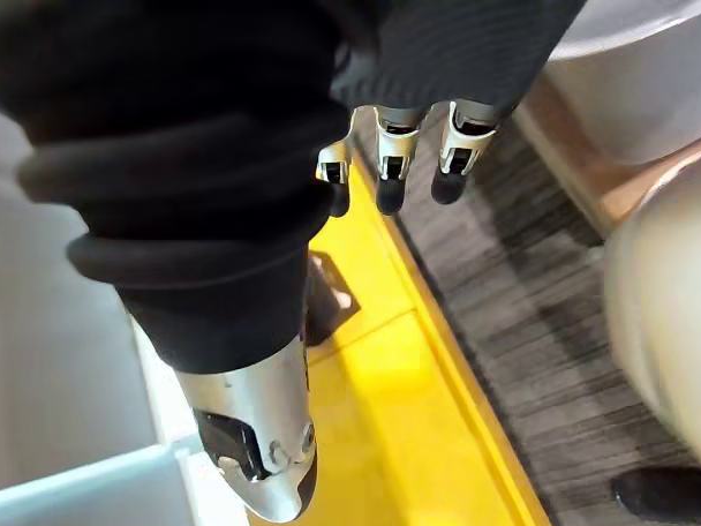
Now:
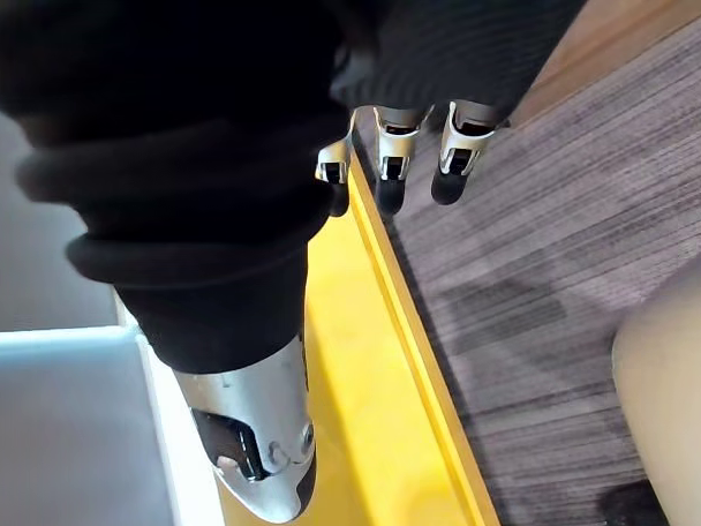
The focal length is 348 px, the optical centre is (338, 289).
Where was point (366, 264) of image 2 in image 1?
[463, 451]
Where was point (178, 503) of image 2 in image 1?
out of view
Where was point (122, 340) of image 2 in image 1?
[163, 458]
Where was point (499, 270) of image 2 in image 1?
[606, 410]
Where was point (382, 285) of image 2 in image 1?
[489, 481]
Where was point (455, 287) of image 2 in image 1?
[550, 426]
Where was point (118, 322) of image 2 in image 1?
[157, 439]
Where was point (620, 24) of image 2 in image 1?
out of view
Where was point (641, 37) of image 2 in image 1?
out of view
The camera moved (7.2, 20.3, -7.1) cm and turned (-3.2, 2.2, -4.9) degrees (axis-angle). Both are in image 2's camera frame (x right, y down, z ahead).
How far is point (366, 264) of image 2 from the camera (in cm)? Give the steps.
In image 1: (463, 451)
Lens distortion: small
Without the rotation = (463, 451) rotated by (3.2, -2.2, 4.9) degrees = (432, 435)
Disparity in y = 435 − 264 = 171 px
Pixels from centre = 435 − 289 = 146 px
Depth = (focal length × move down − pixels from centre × move ahead) / disparity = (348 × 20.3 − 146 × (-7.1)) / 171 = (7064.4 − (-1036.6)) / 171 = 8101 / 171 = 47.4 cm
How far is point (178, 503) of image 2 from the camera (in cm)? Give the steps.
In image 1: out of view, so can't triangulate
Depth ≈ 89.7 cm
